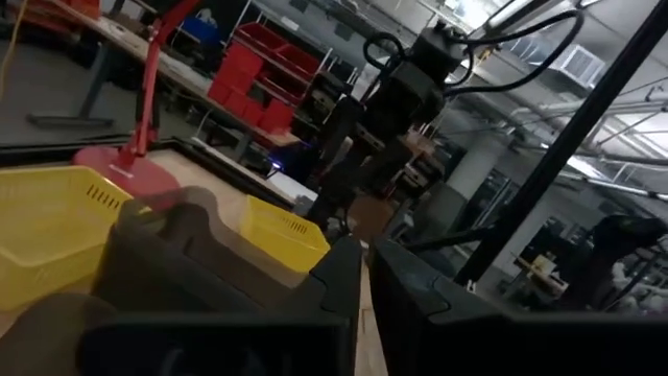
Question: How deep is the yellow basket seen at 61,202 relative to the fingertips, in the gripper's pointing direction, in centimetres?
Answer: 24 cm

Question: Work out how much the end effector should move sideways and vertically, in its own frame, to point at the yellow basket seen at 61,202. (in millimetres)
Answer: left 308 mm, down 78 mm

